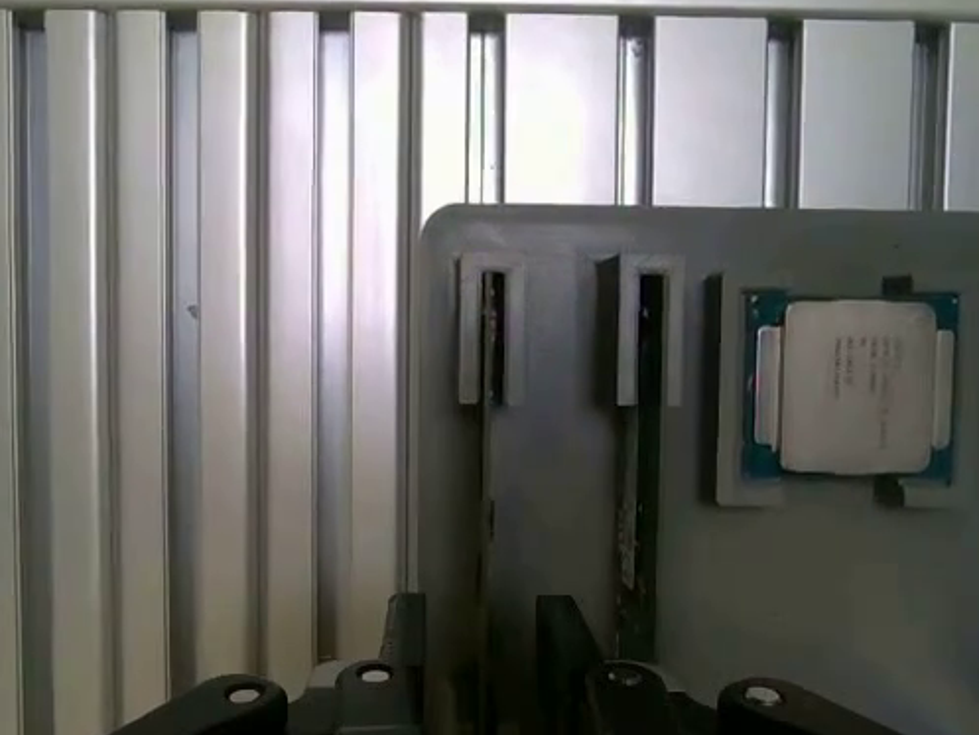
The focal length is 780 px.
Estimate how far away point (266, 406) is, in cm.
20.8
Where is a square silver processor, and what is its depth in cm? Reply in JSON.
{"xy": [861, 355], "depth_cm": 18.7}
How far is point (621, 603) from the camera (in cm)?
20.0
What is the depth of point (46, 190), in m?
0.206
